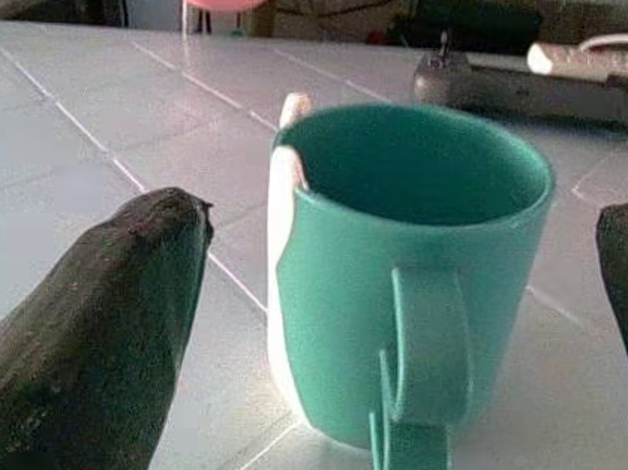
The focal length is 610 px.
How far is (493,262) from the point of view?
150 mm

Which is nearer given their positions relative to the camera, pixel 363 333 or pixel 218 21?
pixel 363 333

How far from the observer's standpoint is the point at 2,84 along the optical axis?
46.4 centimetres

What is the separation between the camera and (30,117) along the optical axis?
16.31 inches

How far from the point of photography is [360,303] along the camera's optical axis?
0.16 metres

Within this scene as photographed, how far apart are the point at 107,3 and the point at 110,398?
0.97 meters

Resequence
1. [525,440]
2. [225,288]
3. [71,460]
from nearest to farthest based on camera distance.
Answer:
[71,460] → [525,440] → [225,288]

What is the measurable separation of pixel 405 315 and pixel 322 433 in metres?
0.08

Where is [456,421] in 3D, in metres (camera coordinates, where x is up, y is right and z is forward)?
(-0.040, 0.031, 0.134)

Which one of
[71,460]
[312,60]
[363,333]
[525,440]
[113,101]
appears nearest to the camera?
[71,460]

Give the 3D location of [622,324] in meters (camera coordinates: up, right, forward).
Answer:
(-0.014, 0.048, 0.093)

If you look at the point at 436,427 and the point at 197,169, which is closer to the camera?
the point at 436,427

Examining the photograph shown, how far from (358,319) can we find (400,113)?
0.08 m

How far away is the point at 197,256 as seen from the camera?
0.319 ft

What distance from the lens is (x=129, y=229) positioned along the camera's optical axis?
0.262ft

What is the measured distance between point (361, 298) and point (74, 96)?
370 mm

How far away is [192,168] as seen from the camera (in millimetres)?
362

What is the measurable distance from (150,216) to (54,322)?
0.077 ft

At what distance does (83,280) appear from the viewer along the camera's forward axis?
71 mm

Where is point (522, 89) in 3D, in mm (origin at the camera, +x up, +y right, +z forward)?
(106, 151, 426)

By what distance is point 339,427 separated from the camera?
0.19m

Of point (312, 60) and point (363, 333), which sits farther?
point (312, 60)

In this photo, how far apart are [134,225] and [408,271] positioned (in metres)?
0.08
